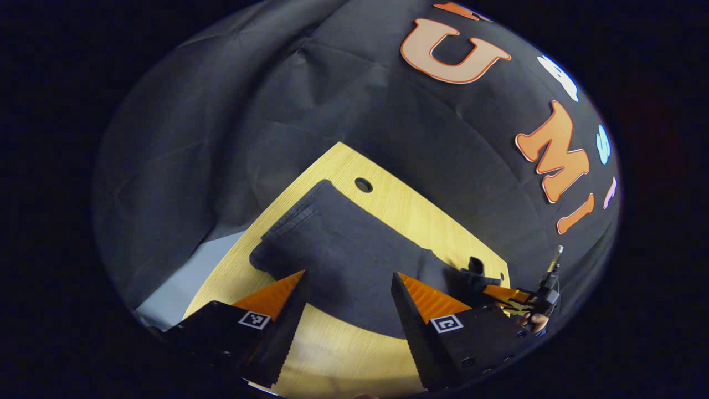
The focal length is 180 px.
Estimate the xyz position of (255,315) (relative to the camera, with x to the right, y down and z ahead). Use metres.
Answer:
(-0.054, 0.069, 0.067)

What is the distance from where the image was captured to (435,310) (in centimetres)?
8.5

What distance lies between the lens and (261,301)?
8.7 centimetres

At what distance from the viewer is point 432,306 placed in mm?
90

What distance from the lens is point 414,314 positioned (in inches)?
3.32

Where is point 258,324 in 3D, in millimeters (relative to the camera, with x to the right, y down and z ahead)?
(-48, 69, 58)

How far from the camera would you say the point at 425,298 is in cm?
10.2

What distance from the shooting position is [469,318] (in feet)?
0.205

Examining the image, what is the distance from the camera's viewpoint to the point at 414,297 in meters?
0.104

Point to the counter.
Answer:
[431, 221]

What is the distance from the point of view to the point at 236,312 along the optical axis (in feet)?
0.206
